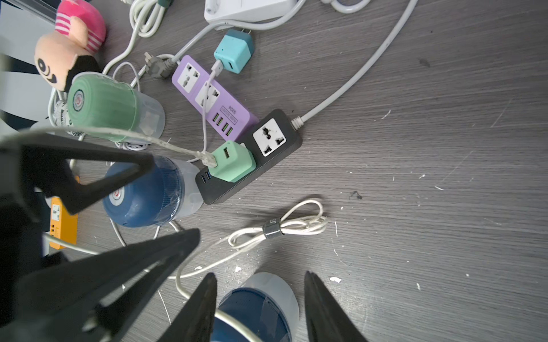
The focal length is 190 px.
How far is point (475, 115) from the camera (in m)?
0.185
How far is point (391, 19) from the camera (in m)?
0.217
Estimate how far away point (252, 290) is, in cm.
20.5
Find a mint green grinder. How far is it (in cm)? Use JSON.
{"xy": [103, 102], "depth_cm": 26.2}
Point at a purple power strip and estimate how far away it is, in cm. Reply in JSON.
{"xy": [227, 112], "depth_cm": 26.6}
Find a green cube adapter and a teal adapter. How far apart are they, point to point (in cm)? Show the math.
Green cube adapter: pixel (235, 158), depth: about 20.3 cm
Teal adapter: pixel (235, 50), depth: about 26.2 cm
Offset in the image plane: about 14.2 cm
Depth offset = 26.2 - 20.3 = 5.9 cm
Straight-line distance = sqrt(offset in the image plane^2 + depth offset^2) = sqrt(14.2^2 + 5.9^2) = 15.4 cm
